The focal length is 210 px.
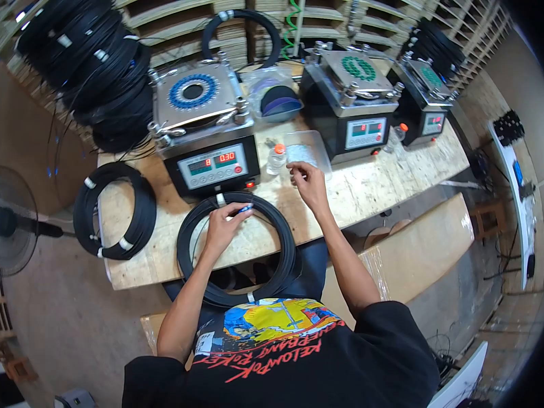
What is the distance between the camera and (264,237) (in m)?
0.588

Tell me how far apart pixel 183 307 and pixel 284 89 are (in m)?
0.683

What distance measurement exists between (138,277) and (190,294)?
266mm

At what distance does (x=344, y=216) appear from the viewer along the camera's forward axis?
0.623 m

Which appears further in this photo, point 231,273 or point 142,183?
point 231,273

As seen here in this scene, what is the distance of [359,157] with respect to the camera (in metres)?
0.683

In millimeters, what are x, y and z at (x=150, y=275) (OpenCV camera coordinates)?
(-356, 216, 517)

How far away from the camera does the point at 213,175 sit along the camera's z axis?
488 millimetres

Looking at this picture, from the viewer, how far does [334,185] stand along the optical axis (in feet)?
2.134

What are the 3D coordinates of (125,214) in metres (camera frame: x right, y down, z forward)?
(-0.476, 0.036, 0.562)

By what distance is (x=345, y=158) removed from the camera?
0.674m

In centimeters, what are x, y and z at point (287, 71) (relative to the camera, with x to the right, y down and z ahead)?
(6.3, -44.3, 59.9)

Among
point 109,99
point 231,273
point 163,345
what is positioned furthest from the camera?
point 231,273

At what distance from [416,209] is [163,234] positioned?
1813mm

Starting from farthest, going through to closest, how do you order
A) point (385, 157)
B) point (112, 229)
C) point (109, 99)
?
1. point (385, 157)
2. point (112, 229)
3. point (109, 99)

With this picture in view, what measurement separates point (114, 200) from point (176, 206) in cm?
24.3

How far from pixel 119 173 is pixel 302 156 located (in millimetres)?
576

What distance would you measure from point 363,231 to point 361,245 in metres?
0.123

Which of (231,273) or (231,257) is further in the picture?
(231,273)

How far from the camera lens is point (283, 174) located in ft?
2.107

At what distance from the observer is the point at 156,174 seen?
59.0 cm

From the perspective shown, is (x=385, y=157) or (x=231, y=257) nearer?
(x=231, y=257)

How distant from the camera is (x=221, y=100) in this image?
384mm
